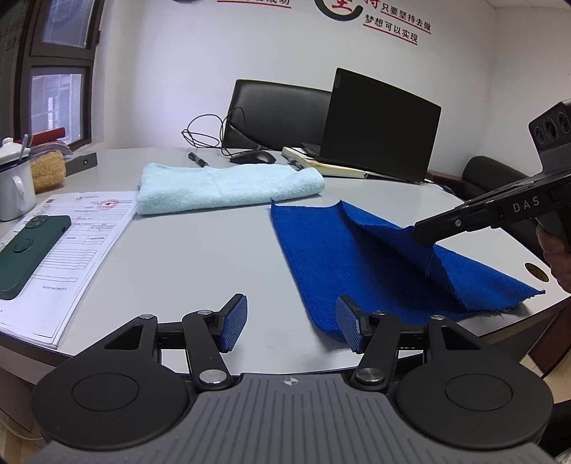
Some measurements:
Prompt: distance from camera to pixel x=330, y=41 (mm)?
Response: About 1552 millimeters from the camera.

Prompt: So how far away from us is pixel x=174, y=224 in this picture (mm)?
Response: Approximately 318 millimeters.

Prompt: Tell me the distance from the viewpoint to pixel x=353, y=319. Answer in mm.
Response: Somewhere near 113 millimeters.

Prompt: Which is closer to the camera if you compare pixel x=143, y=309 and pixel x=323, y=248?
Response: Pixel x=143, y=309, it seems.

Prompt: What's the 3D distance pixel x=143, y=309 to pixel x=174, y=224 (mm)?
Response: Approximately 149 millimeters.

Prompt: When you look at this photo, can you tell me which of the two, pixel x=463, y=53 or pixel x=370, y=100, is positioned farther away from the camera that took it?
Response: That would be pixel x=463, y=53.

